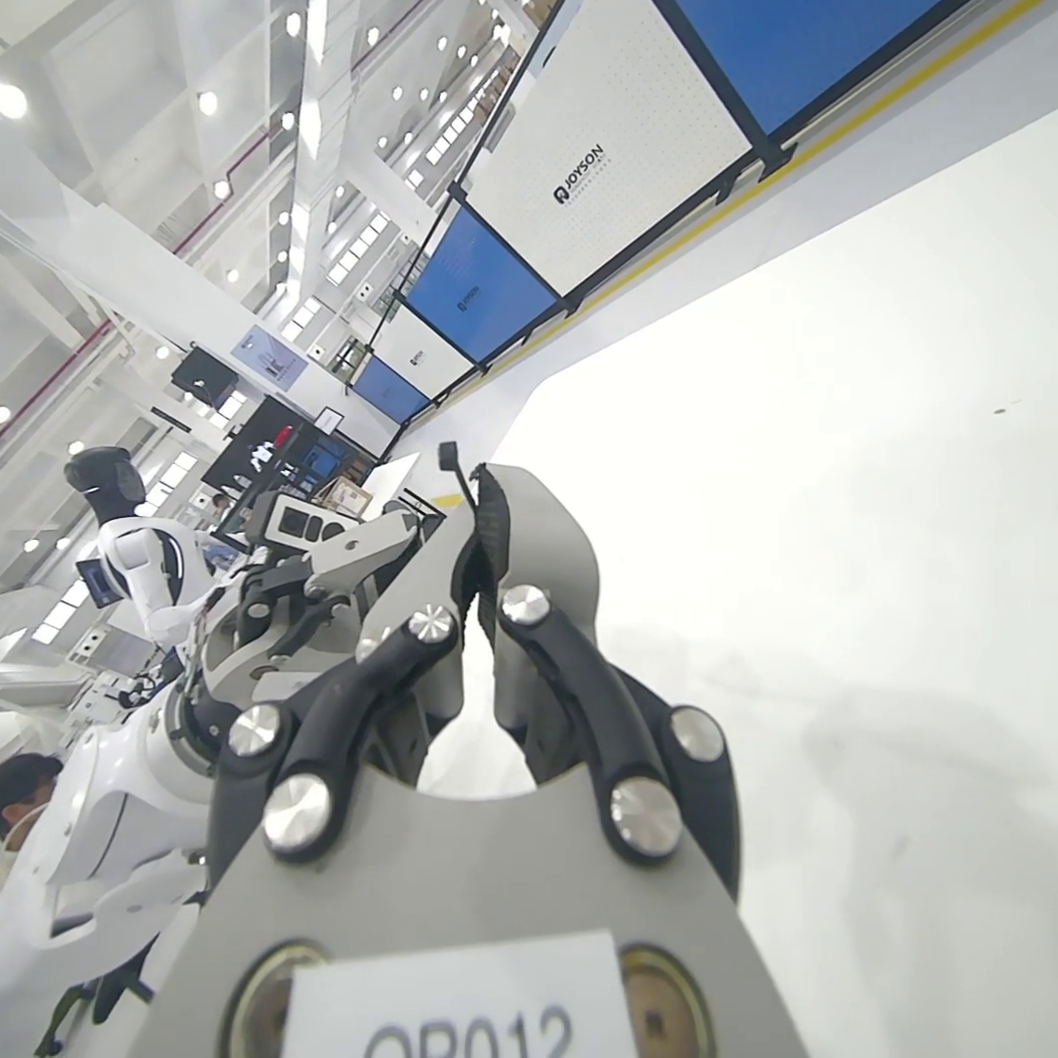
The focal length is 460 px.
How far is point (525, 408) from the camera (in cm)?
70.7
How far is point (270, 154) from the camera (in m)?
5.037
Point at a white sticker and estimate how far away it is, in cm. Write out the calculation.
Location: (549, 997)
Edges: (291, 994), (623, 994)
Size in the image = 623 - 291 = 332 px
True size ~ 3.4 cm
Depth = focal length * true size / size in the image = 460 * 3.4 / 332 = 4.7 cm
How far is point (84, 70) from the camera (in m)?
3.309
